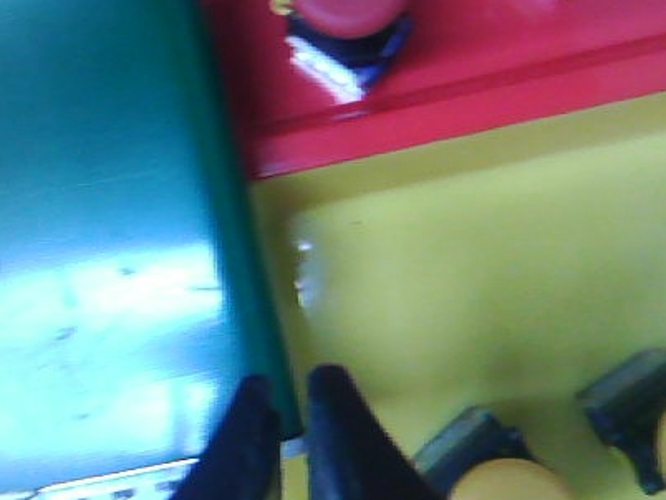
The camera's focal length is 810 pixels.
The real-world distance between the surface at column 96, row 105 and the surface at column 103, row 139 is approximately 1.1cm.
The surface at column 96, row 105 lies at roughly 23.9cm from the camera.
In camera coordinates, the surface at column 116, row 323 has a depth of 23.8cm.
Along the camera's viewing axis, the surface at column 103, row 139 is 23.9cm out.
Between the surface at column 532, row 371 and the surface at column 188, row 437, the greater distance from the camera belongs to the surface at column 532, row 371.
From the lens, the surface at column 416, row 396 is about 30.5cm away.
